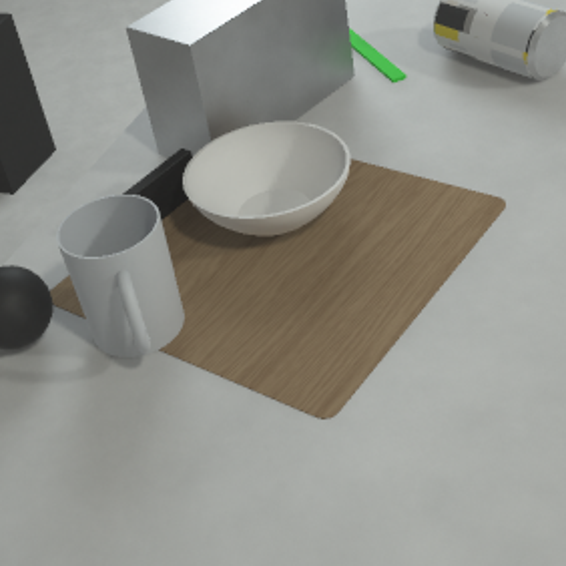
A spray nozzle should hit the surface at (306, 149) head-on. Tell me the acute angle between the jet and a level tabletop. Approx. 36°.
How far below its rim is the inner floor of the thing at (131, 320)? Approx. 4 inches.
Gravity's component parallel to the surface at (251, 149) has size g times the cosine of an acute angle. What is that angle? Approx. 34°.
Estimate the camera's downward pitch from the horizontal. Approx. 40°.
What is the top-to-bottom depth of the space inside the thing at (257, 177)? Approx. 2 inches.
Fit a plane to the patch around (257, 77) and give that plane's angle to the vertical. Approx. 0°.
